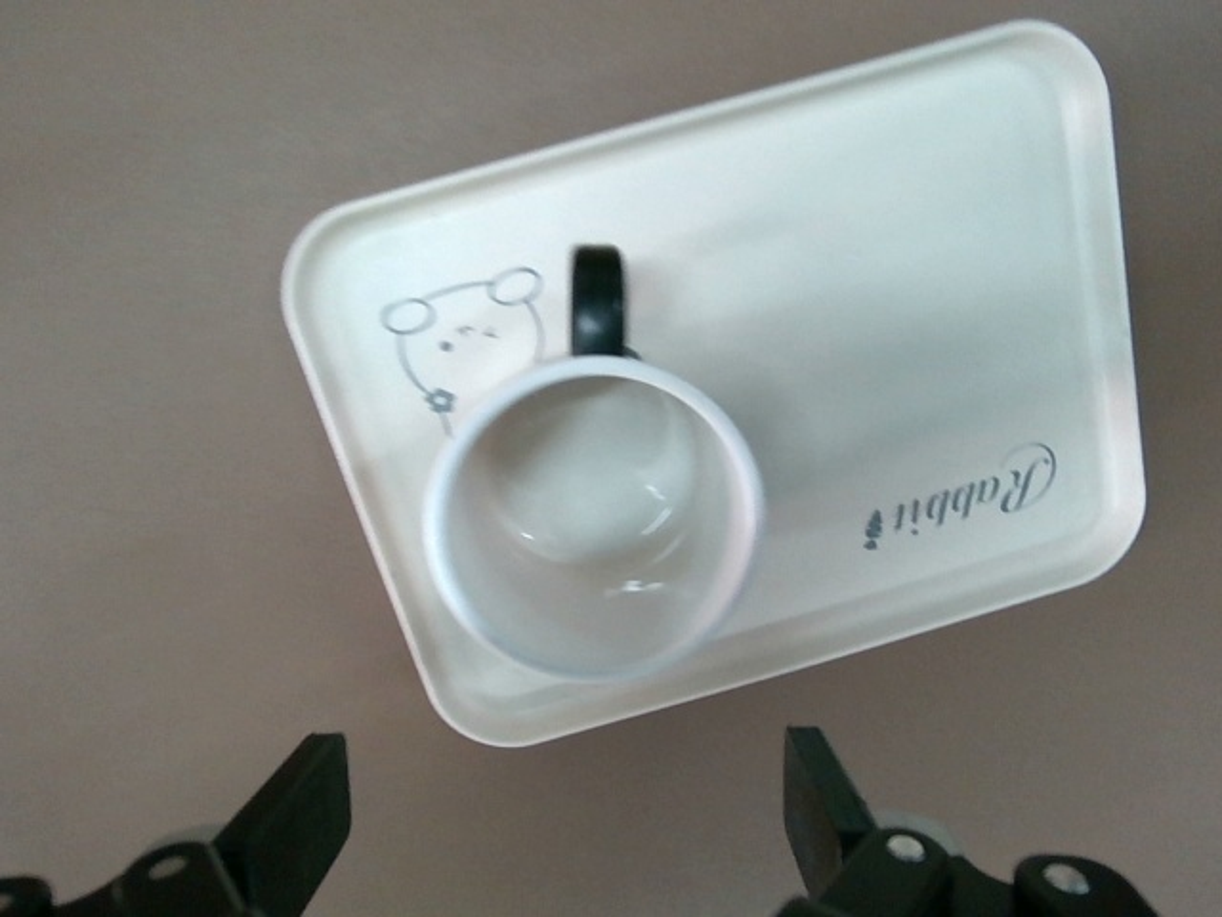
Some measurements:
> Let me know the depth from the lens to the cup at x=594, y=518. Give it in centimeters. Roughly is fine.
around 30 centimeters
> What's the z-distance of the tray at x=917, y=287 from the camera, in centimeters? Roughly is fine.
around 29 centimeters
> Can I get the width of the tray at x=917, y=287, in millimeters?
around 313 millimeters
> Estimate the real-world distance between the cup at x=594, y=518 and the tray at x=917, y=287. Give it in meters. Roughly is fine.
around 0.15 meters
